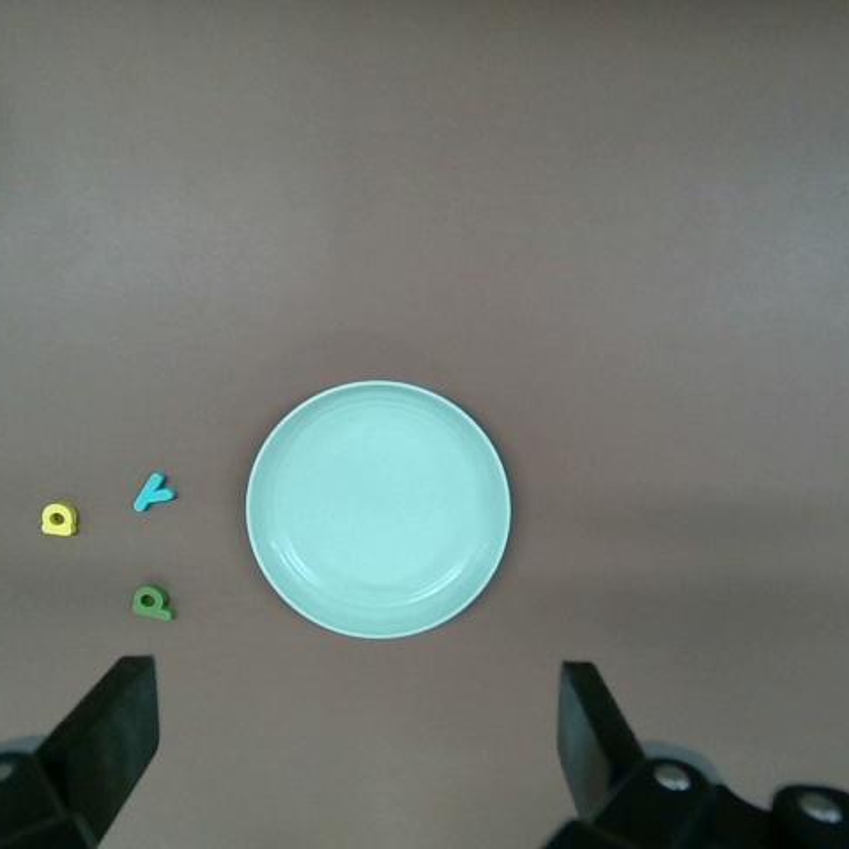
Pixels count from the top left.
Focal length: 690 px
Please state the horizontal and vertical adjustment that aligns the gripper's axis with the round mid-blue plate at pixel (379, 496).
left by 9 millimetres / down by 36 millimetres

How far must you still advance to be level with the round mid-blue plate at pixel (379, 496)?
roughly 367 millimetres

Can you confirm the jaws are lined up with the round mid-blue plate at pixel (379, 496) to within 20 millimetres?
no

